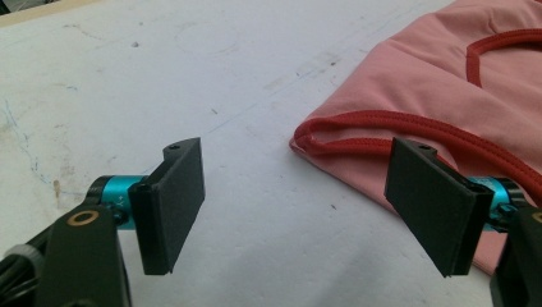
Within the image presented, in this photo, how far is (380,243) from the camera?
118mm

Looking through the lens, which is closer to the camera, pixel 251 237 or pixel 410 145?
pixel 410 145

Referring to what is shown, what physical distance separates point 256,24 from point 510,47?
202mm

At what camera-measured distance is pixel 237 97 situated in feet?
0.574

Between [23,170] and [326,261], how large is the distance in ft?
0.497

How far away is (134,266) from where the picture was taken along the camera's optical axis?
109 mm

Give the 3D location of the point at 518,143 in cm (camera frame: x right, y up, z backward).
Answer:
(11.6, 0.5, -12.9)

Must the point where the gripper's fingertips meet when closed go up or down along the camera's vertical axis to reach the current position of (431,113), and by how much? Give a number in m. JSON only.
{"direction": "up", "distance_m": 0.022}

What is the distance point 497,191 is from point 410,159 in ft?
0.075

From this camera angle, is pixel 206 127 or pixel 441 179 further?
pixel 206 127

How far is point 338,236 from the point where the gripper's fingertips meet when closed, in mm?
39

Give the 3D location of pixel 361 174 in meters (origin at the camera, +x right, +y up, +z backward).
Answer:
(0.044, -0.010, -0.135)

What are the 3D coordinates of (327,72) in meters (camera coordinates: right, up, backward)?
(0.040, 0.057, -0.195)

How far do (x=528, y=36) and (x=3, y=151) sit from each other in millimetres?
351

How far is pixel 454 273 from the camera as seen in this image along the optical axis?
0.228ft

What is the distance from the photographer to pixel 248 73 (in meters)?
0.191

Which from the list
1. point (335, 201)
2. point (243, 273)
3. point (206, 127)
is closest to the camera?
point (243, 273)

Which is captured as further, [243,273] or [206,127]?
[206,127]

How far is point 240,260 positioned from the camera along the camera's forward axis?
112 mm

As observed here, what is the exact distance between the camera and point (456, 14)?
0.683ft

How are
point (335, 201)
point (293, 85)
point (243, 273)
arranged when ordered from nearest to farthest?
point (243, 273)
point (335, 201)
point (293, 85)

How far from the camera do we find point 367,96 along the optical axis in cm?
14.5

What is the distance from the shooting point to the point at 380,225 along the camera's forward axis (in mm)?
123

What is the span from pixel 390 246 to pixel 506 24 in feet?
0.691

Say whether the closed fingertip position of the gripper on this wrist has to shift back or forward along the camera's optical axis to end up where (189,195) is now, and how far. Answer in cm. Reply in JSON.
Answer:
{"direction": "back", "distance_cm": 2.4}

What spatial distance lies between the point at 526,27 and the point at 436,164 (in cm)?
22.5

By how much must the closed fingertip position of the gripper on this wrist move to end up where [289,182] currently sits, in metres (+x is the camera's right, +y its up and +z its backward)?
(-0.001, -0.012, -0.025)
